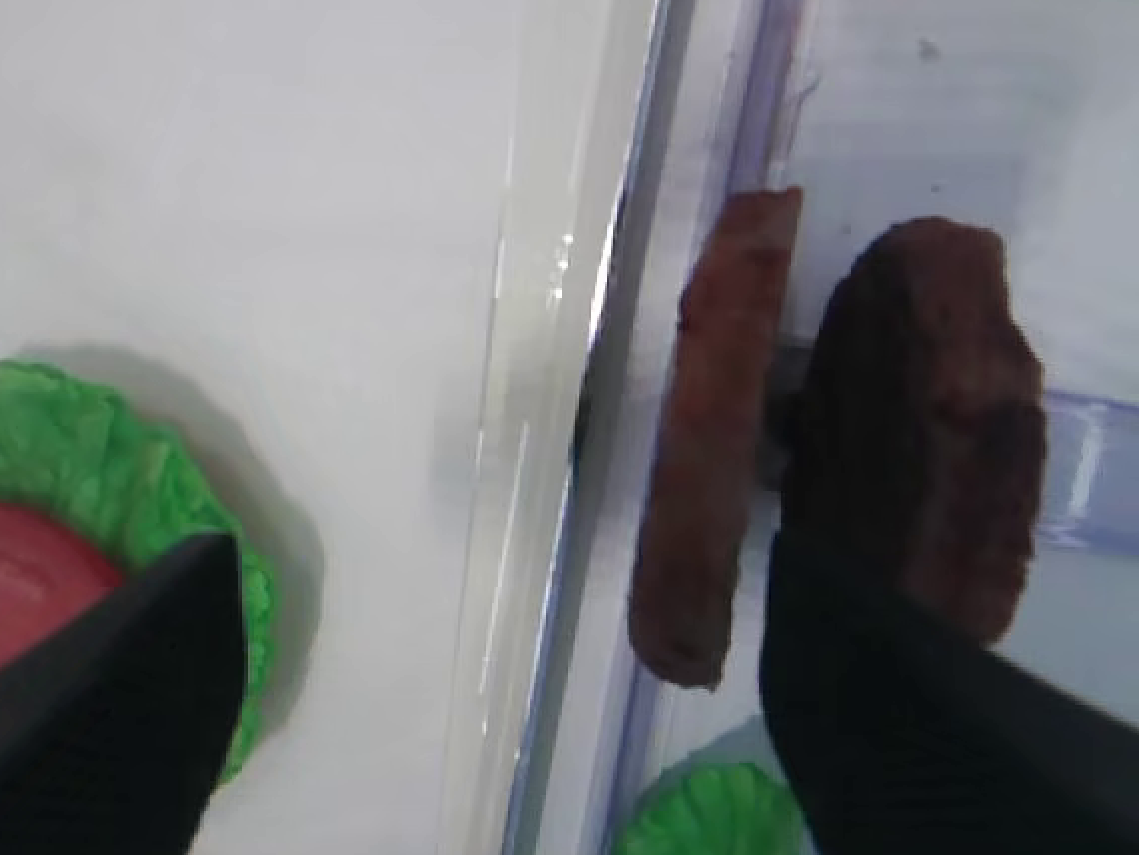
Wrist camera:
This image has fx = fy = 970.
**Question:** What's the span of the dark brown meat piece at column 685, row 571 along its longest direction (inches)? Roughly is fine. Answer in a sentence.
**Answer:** The longest measurement of the dark brown meat piece at column 685, row 571 is around 3 in.

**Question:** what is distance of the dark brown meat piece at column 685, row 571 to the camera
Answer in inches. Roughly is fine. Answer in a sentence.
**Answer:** Seen from the camera, the dark brown meat piece at column 685, row 571 lies at a depth of 6 in.

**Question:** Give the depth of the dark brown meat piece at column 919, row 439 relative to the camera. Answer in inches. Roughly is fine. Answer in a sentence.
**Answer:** The depth of the dark brown meat piece at column 919, row 439 is 5 in.

